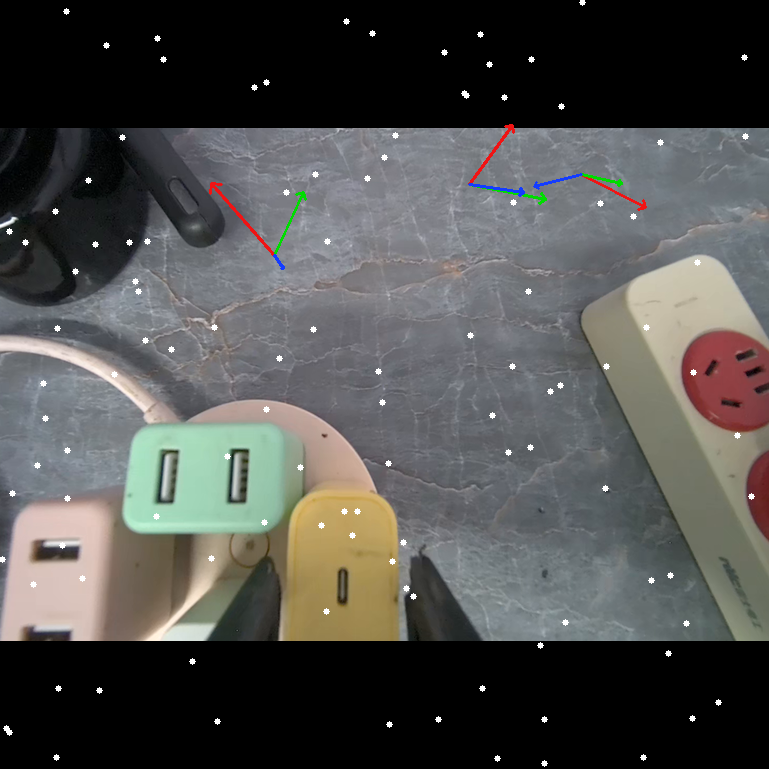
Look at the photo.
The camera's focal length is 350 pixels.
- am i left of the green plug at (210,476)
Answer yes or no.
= no
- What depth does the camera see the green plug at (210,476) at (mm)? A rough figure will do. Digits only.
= 88
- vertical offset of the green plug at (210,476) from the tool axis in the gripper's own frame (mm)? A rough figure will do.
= up 28
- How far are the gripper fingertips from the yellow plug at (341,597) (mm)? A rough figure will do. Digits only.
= 14
